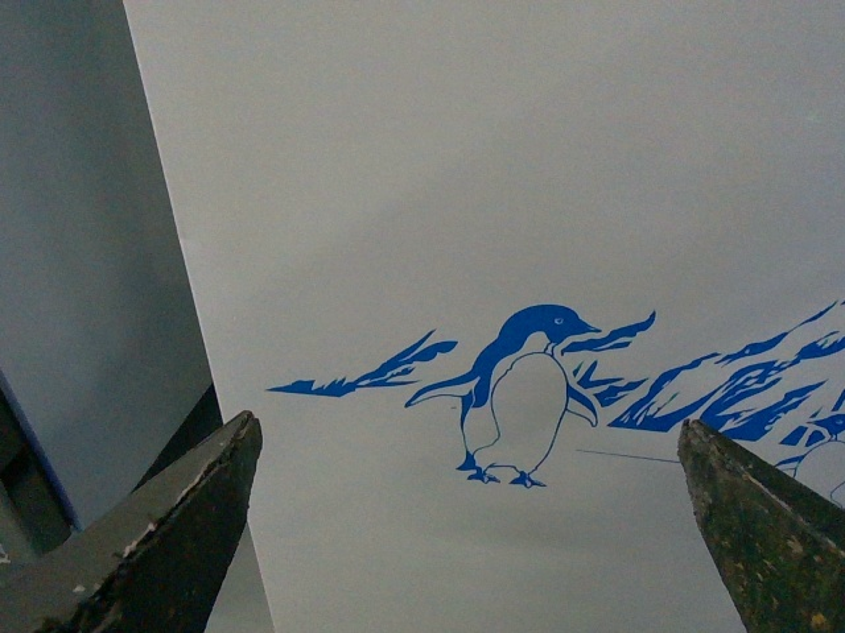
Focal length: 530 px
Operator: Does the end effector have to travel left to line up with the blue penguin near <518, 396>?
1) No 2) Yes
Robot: 1
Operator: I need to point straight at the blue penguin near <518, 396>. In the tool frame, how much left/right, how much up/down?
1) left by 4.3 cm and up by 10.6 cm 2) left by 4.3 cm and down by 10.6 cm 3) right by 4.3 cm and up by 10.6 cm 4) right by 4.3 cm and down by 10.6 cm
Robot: 4
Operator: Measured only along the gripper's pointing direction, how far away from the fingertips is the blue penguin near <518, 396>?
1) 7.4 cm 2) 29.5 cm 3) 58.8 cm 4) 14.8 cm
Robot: 4
